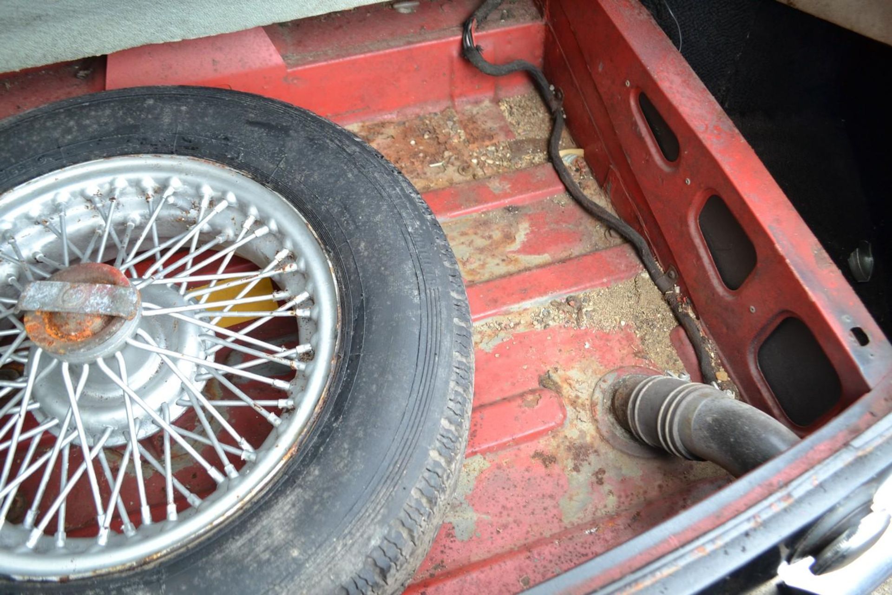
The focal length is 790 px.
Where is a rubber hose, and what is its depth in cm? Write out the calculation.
Pixel: (698, 423)
Opposite edges: (613, 396), (785, 450)
Apparent size = sqrt((785 - 613)^2 + (450 - 396)^2) = 180 px
Physical size ≈ 17.8 cm
Distance = focal length * physical size / apparent size = 790 * 17.8 / 180 = 78.1 cm
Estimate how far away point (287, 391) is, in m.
0.765
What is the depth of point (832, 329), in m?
0.749
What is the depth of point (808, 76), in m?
1.054
